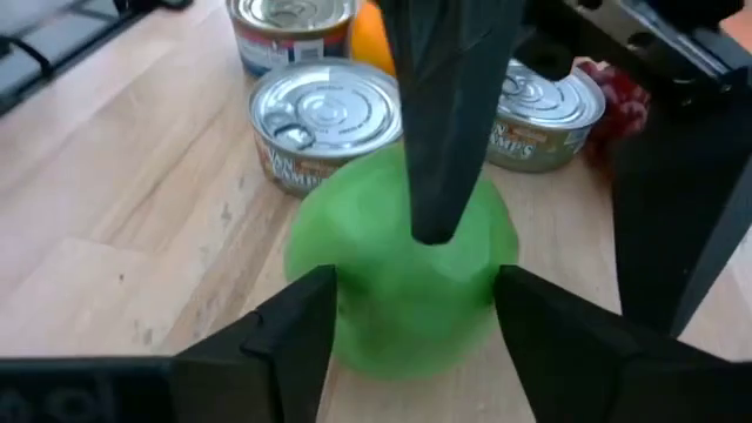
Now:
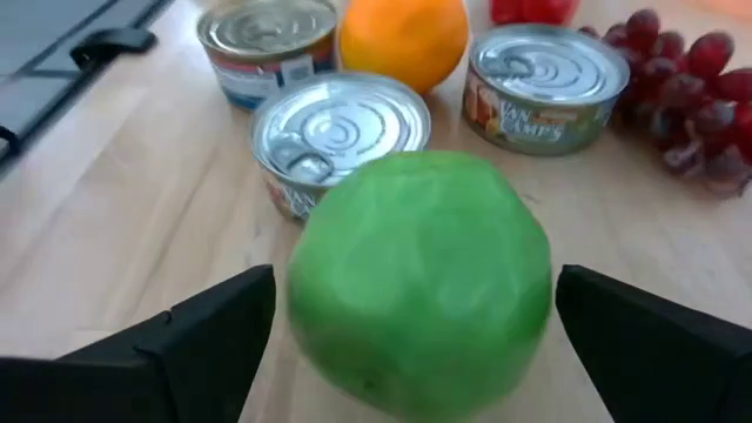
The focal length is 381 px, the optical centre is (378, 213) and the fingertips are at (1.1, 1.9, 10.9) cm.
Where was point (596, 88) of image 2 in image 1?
[572, 117]
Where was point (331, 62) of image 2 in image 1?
[342, 50]
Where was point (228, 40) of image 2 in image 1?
[253, 12]
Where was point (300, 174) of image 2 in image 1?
[284, 141]
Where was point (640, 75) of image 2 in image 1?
[614, 115]
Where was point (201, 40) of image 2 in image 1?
[228, 8]
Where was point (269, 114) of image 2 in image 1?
[271, 84]
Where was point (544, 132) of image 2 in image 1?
[516, 147]
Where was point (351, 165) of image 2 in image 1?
[331, 141]
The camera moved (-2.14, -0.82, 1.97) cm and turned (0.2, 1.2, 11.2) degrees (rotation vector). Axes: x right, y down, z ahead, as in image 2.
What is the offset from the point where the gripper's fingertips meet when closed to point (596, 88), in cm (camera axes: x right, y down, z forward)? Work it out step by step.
Match in image 1: (572, 117)
Lens distortion: small
Corrected for the turn = (572, 117) rotated by (-0.2, -1.2, -11.2) degrees = (540, 85)
Parallax in x = 540 - 596 = -56 px
Pixels from centre = 540 - 378 = 162 px
Depth = (focal length * move right - pixels from centre * move ahead) / parallax = (381 * (-2.14) - 162 * 1.97) / (-56) = (-815.34 - 319.14) / (-56) = -1134.48 / (-56) = 20.3 cm
Right of the camera: about 11.8 cm
Down from the camera: about -6.7 cm
From the fingertips = (right, down, depth) - fingertips = (11.8, -6.7, 20.3) - (1.1, 1.9, 10.9) = (10.7, -8.6, 9.4) cm
Would the fingertips close on that exact spot? no
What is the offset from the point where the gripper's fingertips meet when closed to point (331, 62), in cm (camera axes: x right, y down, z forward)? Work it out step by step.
Match in image 1: (342, 50)
Lens distortion: small
Corrected for the turn = (342, 50) rotated by (-0.2, -1.2, -11.2) degrees = (303, 62)
Parallax in x = 303 - 331 = -28 px
Pixels from centre = 303 - 378 = -75 px
Depth = (focal length * move right - pixels from centre * move ahead) / parallax = (381 * (-2.14) - (-75) * 1.97) / (-28) = (-815.34 - (-147.75)) / (-28) = -667.59 / (-28) = 23.8 cm
Right of the camera = (x - centre x) * depth / focal length = (331 - 378) * 23.8 / 381 = -2.9 cm
Down from the camera = (y - centre y) * depth / focal length = (62 - 213) * 23.8 / 381 = -9.4 cm
From the fingertips = (right, down, depth) - fingertips = (-2.9, -9.4, 23.8) - (1.1, 1.9, 10.9) = (-4.0, -11.3, 12.9) cm
Would the fingertips close on that exact spot? no
